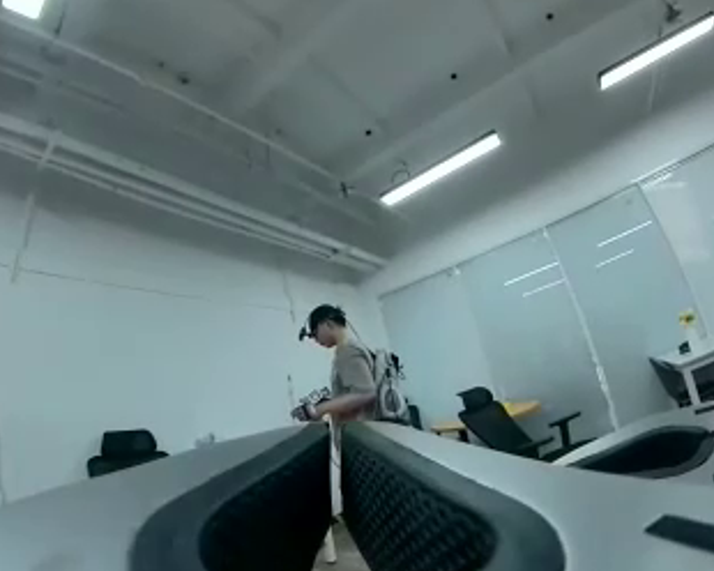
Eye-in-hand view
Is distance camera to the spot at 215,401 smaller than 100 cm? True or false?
false

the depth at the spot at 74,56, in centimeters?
165.0

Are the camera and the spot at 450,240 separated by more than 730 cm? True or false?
false

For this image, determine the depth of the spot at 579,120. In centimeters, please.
332.2

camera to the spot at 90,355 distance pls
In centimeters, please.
183.1

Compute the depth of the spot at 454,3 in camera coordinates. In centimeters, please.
225.6

